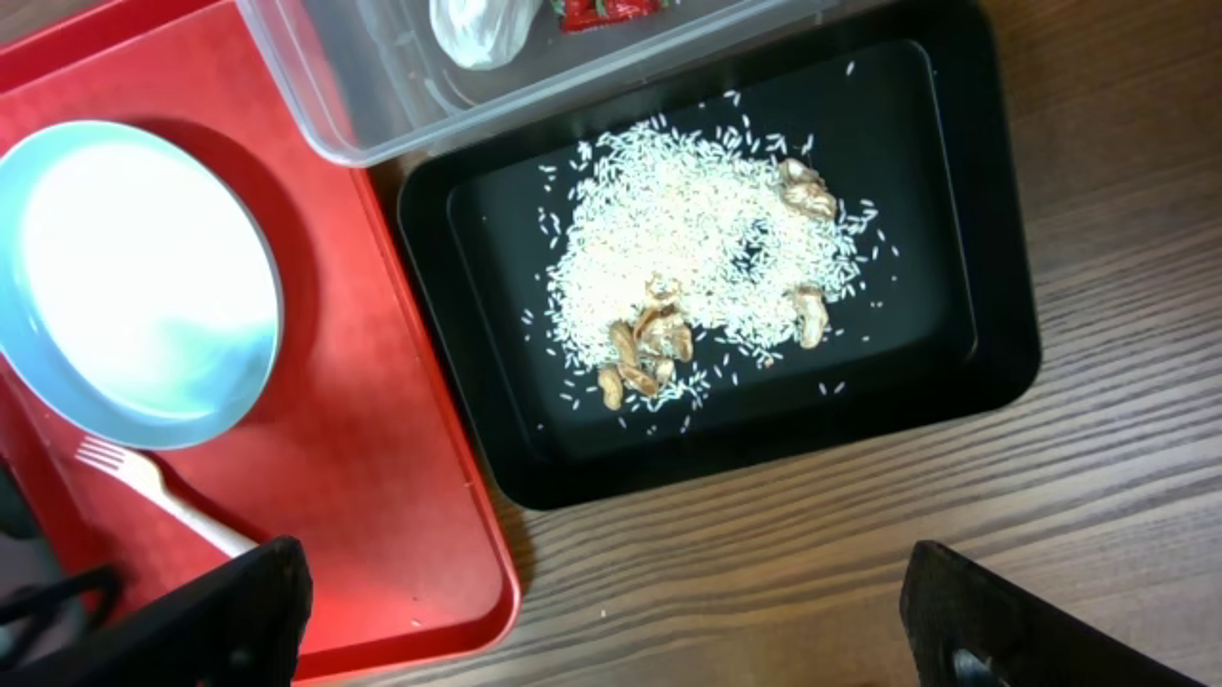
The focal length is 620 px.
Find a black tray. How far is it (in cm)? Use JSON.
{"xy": [902, 113], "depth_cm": 29.3}
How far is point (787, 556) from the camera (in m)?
0.36
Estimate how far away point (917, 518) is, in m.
0.34
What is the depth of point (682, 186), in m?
0.31
